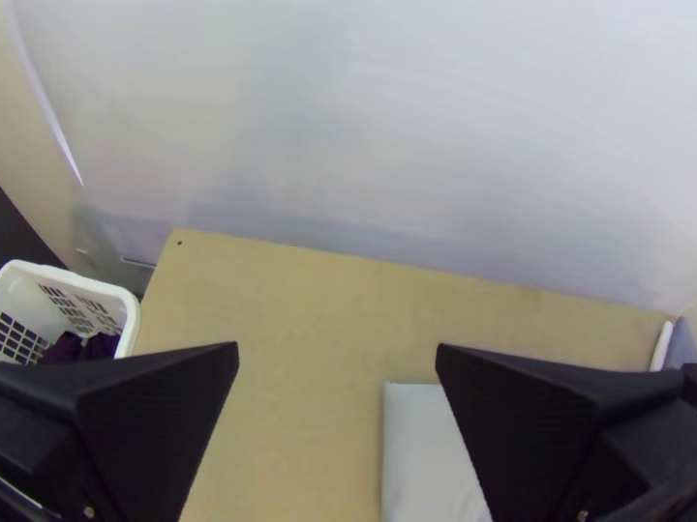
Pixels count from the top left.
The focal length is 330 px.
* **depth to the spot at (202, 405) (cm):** 7.8
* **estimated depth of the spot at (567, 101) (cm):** 33.7
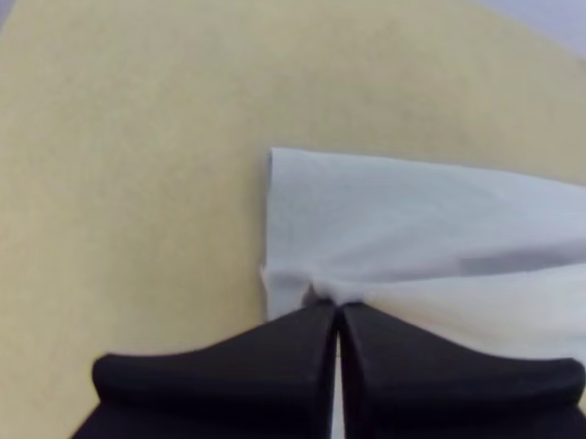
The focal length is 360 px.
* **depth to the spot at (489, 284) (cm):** 20.0
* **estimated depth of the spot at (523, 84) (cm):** 25.6
